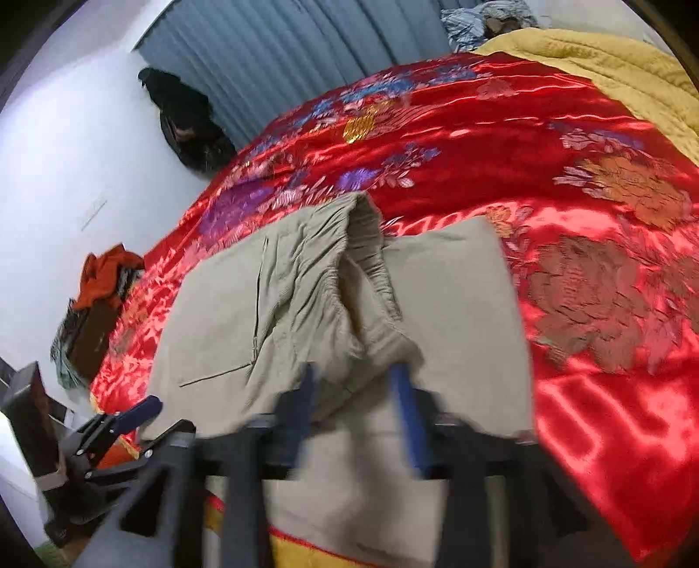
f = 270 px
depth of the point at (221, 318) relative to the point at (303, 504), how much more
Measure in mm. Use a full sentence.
Relative to the camera, the point at (221, 318) is deeper than the point at (303, 504) by 102 millimetres.
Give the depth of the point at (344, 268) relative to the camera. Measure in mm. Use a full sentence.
The estimated depth of the point at (344, 268) from the camera is 161 millimetres.
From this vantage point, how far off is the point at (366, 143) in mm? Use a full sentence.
The point at (366, 143) has a depth from the camera of 358 millimetres.
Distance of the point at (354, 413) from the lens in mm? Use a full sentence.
The distance from the camera to the point at (354, 413) is 135 millimetres.
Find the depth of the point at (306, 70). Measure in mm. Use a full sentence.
The z-distance from the camera to the point at (306, 70) is 1439 millimetres.
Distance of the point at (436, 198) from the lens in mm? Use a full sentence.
From where the picture was taken, the point at (436, 198) is about 223 millimetres away.
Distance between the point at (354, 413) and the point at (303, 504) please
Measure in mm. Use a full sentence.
The estimated distance from the point at (303, 504) to the point at (354, 413) is 64 millimetres.
